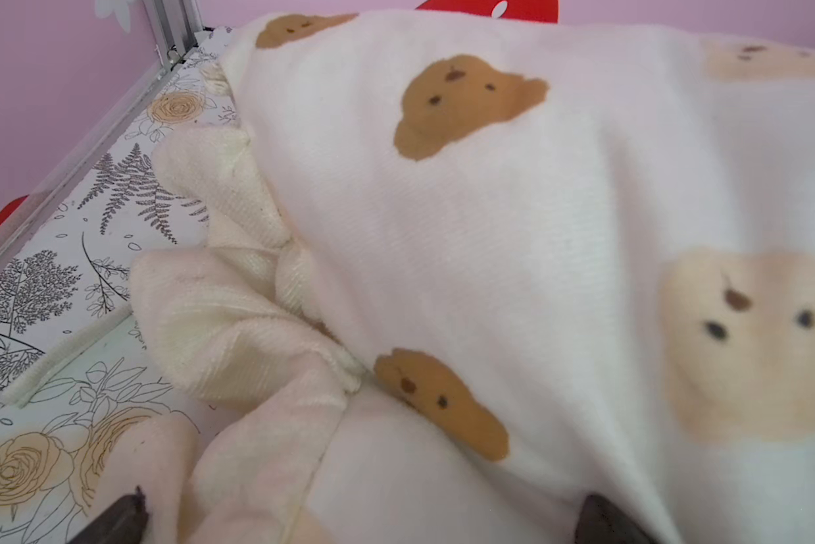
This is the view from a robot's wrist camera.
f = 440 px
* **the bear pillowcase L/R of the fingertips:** Right.
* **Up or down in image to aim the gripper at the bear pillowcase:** Up.
